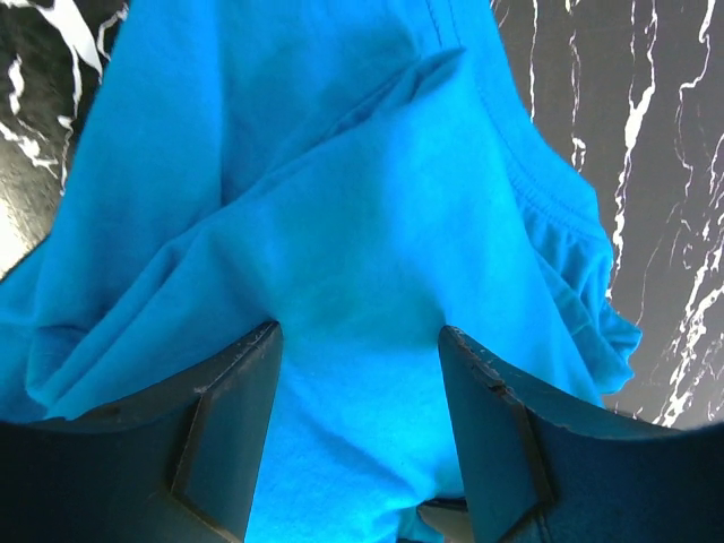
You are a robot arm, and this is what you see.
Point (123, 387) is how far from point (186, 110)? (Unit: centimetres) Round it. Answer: 8
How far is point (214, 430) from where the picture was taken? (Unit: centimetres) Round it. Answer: 8
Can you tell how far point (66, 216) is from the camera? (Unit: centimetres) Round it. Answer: 11
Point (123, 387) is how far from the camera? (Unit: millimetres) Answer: 121
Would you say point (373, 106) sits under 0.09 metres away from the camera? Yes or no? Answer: No
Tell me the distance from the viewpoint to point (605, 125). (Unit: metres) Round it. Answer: 0.20
